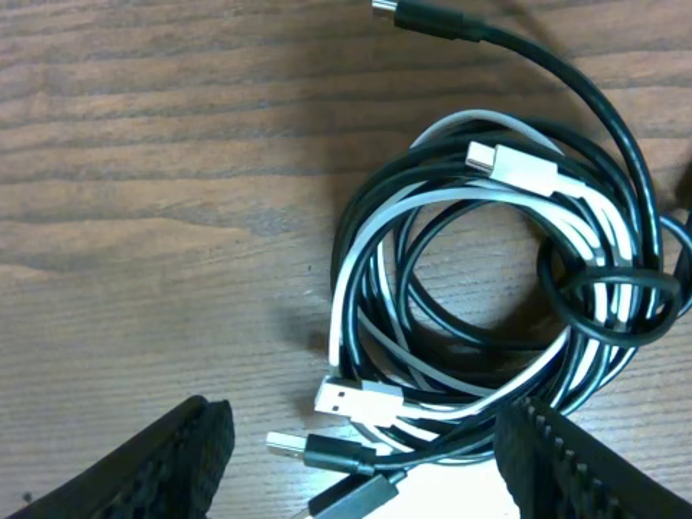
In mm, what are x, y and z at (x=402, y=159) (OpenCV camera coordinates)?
(17, -29, 136)

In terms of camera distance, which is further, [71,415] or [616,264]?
[71,415]

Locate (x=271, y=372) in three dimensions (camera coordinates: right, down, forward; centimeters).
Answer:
(-3.0, 4.6, 19.0)

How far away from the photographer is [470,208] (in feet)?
0.54

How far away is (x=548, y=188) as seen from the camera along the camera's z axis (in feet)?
0.39

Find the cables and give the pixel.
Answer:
(376, 253)

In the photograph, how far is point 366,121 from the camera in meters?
0.17

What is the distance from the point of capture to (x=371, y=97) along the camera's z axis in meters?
0.17

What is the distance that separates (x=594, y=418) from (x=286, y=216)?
14.3cm

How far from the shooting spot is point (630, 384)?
174mm

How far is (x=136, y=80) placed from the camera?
7.14 inches

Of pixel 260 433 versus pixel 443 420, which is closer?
pixel 443 420

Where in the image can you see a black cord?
[632,159]

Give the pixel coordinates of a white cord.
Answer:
(513,163)

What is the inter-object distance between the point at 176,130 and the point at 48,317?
96 millimetres

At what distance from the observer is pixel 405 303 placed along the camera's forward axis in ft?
0.57

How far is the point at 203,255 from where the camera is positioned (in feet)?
0.61

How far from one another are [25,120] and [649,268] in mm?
230

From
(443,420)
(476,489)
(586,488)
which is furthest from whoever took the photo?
(476,489)
